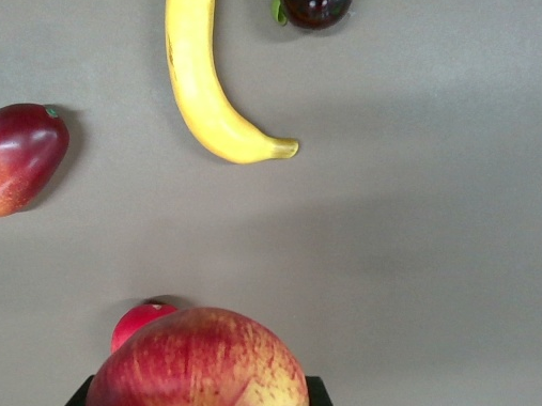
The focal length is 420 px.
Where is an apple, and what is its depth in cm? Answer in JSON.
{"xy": [198, 405], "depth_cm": 11.7}
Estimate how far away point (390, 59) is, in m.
0.349
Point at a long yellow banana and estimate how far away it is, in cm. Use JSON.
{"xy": [202, 88], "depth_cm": 32.2}
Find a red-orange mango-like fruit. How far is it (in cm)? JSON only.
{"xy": [5, 158], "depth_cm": 32.4}
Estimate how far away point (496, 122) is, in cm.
36.4
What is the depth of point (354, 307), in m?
0.423
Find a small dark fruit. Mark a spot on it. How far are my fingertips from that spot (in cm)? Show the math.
Where the fingertips would meet: at (204, 404), depth ≈ 16.4 cm
Small dark fruit: at (311, 3), depth ≈ 29.6 cm
Ahead = object depth - fingertip depth = 29.6 - 16.4 = 13.2 cm
Right of the fingertips ≈ 6.9 cm
Down from the fingertips ≈ -23.8 cm
Distance = sqrt(ahead^2 + right^2 + down^2) = sqrt(13.2^2 + 6.9^2 + (-23.8)^2) = 28.1 cm
